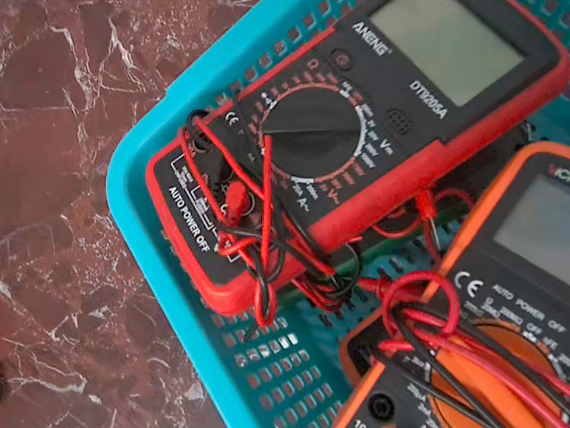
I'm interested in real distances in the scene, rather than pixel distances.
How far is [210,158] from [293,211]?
4.5cm

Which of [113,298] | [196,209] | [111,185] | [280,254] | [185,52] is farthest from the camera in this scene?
[185,52]

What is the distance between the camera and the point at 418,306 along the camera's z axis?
0.232 m

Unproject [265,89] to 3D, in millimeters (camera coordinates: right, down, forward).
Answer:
(-11, -59, 255)

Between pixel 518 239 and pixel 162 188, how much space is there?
15.5 centimetres

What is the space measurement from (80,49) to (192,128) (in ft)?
0.809

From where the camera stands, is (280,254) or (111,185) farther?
(111,185)

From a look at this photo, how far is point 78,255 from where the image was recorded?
393 millimetres

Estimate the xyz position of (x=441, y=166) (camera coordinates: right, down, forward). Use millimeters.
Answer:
(64, -20, 236)

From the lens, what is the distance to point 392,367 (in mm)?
230

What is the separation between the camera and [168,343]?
0.366 meters

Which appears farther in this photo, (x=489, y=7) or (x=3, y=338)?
(x=3, y=338)

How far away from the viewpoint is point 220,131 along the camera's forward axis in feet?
0.826

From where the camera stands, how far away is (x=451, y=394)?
0.224 metres

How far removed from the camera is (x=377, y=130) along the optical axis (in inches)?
9.44

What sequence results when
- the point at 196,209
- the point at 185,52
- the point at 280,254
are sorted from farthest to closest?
the point at 185,52
the point at 196,209
the point at 280,254

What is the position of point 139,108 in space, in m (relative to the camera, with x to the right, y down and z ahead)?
(-0.122, -0.082, 0.406)

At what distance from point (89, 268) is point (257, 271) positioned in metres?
0.230

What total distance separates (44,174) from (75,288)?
0.331 ft

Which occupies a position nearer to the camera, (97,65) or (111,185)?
(111,185)

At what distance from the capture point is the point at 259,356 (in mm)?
282

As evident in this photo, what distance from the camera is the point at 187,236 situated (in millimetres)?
239

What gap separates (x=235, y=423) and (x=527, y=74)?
18.9cm
